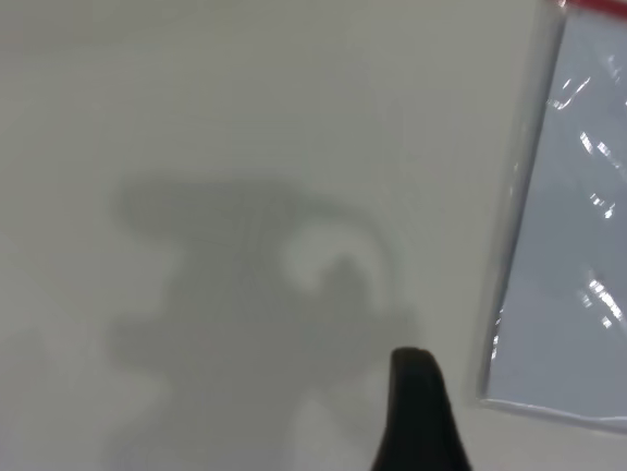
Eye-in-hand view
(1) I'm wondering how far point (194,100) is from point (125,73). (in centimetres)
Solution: 3.8 centimetres
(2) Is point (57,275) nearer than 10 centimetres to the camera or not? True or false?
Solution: false
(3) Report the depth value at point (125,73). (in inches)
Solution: 13.8 inches
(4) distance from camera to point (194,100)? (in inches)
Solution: 13.9 inches
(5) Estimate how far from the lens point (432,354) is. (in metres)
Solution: 0.357 metres
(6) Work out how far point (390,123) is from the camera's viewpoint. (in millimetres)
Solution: 364 millimetres
